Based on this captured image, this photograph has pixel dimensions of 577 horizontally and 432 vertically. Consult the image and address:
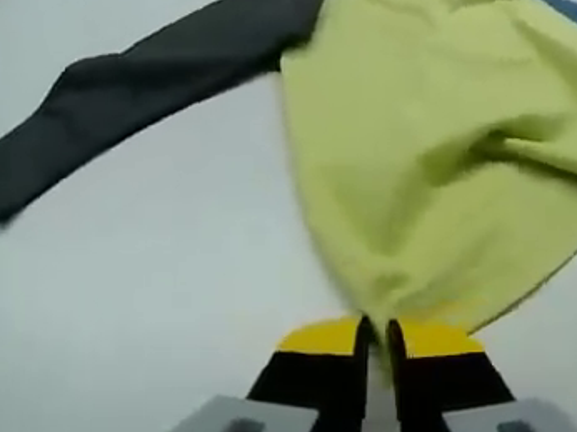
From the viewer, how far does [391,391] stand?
4.33 inches

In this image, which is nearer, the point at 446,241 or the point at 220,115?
the point at 446,241

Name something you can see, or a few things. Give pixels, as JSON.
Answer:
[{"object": "white desk", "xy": [74, 312]}]

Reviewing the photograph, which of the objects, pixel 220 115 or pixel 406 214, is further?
pixel 220 115

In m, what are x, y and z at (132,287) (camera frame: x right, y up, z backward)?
(-0.068, -0.031, -0.139)

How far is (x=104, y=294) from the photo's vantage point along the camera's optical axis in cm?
13.8

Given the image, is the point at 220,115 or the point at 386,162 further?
the point at 220,115

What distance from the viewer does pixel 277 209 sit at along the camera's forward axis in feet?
0.51

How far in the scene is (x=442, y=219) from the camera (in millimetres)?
145

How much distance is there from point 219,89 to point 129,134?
0.202ft

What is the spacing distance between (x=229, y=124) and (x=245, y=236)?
70 mm

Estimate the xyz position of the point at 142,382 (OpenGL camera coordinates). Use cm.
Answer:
(-5.9, -6.4, -11.8)

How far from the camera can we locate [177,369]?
120 millimetres

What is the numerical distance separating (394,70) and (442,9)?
0.371 ft

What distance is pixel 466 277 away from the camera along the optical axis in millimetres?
129

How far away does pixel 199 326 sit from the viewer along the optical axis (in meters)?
0.13

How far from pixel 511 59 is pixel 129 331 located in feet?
0.93

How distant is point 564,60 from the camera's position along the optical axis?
17.5 centimetres
